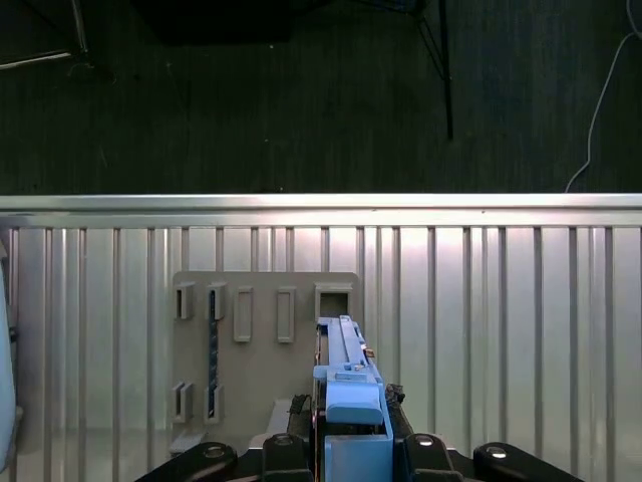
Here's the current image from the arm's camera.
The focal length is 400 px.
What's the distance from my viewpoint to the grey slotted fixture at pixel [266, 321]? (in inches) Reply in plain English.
I'd say 17.1 in.

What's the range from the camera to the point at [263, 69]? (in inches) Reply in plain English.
Roughly 50.1 in.

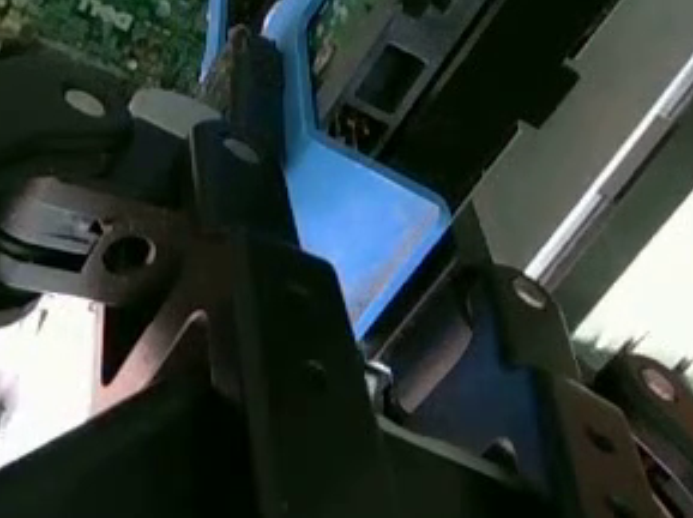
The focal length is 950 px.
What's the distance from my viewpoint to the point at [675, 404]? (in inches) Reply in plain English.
I'd say 4.7 in.

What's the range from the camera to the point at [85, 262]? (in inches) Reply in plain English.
Roughly 4.1 in.

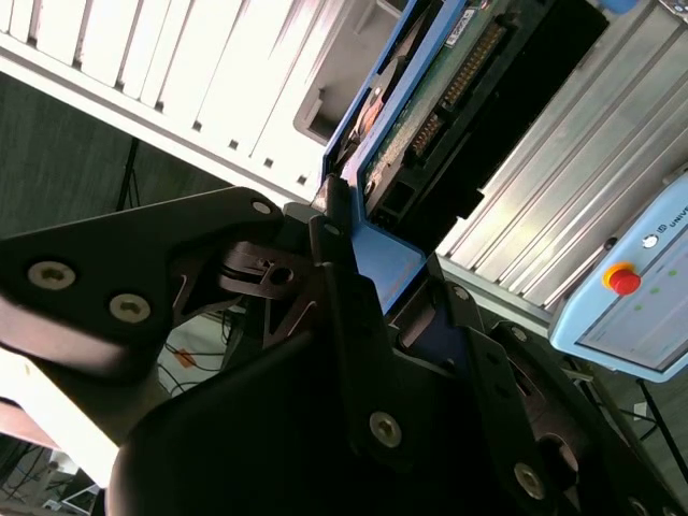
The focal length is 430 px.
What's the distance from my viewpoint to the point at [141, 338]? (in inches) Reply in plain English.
I'd say 2.6 in.

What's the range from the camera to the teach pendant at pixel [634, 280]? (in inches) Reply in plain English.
Roughly 18.4 in.

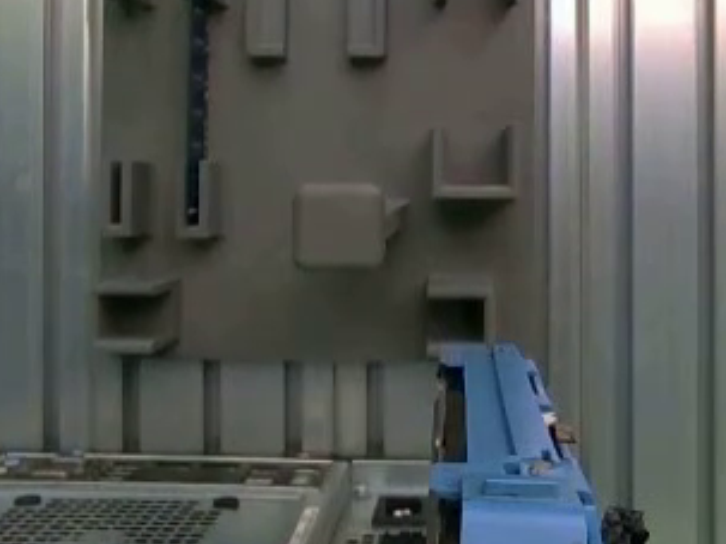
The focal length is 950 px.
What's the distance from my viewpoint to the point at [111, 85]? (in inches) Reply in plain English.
I'd say 18.0 in.

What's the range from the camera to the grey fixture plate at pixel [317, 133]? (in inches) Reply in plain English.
Roughly 17.6 in.

